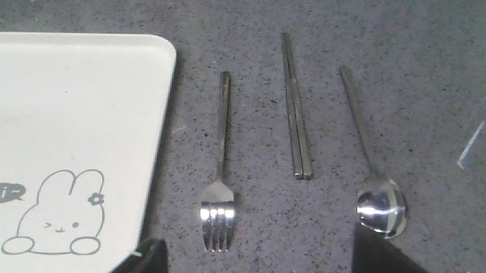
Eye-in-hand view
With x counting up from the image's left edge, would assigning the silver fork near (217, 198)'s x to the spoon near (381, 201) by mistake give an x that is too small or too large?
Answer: Too small.
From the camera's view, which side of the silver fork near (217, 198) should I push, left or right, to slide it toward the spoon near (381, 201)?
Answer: Left.
